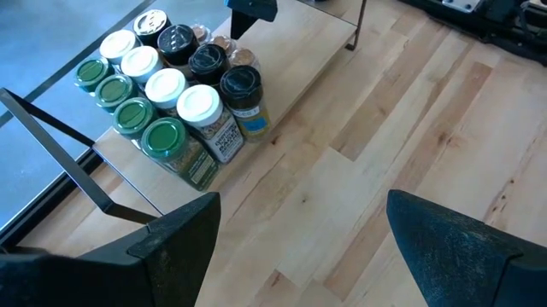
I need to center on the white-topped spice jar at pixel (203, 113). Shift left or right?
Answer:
Left.
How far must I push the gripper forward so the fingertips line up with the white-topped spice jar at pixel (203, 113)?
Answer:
I'd say 17.5 cm.
